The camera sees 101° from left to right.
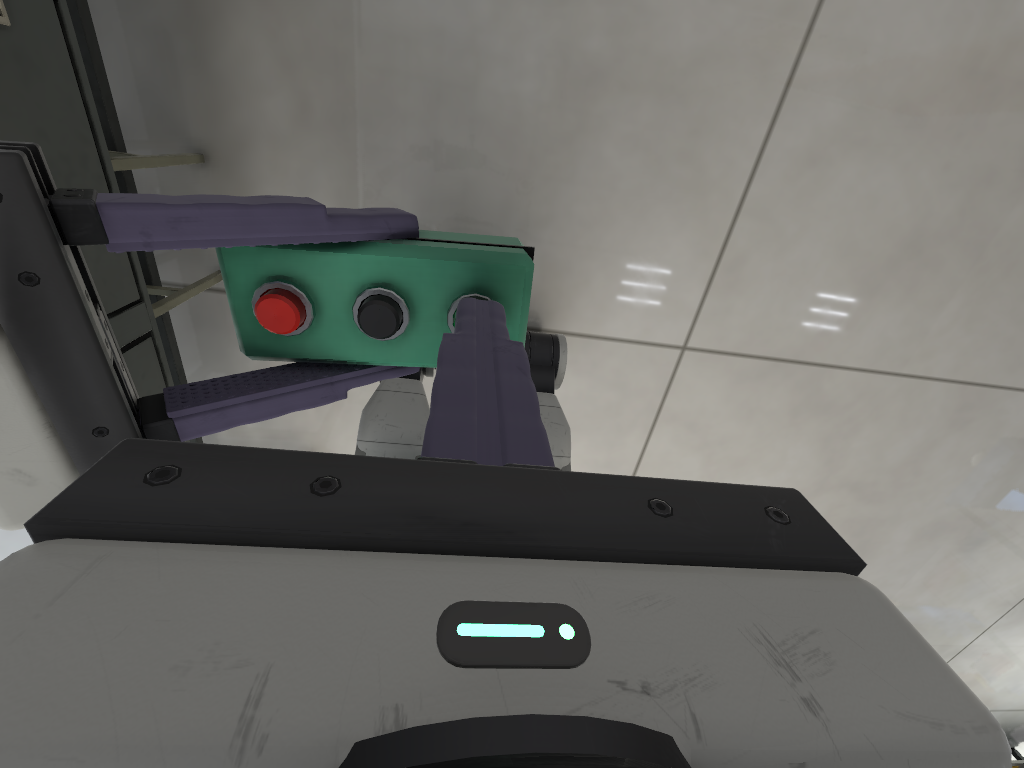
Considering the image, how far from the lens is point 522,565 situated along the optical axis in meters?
0.06

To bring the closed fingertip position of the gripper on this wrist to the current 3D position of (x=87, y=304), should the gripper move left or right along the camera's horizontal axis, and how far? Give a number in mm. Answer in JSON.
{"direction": "left", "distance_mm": 133}

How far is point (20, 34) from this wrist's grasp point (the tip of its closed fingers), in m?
0.59

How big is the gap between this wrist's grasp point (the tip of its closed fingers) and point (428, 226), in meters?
1.02

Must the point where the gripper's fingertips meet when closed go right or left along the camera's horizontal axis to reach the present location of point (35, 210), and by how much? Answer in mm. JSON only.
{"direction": "left", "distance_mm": 126}

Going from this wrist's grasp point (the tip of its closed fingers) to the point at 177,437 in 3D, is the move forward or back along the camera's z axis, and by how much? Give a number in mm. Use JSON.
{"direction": "back", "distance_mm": 19}

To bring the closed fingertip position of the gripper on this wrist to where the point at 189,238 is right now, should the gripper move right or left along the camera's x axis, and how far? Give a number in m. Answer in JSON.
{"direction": "left", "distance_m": 0.105}

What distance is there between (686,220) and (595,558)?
1287 millimetres

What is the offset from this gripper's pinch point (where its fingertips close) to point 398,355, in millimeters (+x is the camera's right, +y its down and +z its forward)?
(-45, 14, 22)

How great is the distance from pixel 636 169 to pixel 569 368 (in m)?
0.59

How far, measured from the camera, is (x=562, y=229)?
3.788ft

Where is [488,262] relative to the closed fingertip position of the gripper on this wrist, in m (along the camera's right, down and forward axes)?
(0.005, -0.030, 0.002)

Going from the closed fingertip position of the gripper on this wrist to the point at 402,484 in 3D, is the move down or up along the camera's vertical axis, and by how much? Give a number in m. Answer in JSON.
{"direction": "down", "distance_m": 0.047}

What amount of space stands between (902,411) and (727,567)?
2.06 meters

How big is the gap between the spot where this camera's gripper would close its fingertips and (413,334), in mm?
39

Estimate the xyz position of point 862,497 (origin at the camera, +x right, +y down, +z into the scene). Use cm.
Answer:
(147.8, 47.9, 179.5)

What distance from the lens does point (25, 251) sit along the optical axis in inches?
5.09

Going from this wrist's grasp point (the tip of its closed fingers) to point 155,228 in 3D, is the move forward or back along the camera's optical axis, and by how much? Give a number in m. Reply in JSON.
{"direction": "back", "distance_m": 0.053}

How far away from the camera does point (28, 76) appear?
1.389 ft

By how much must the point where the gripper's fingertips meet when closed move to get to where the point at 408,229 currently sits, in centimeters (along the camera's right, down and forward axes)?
(-3.5, -4.7, 0.5)
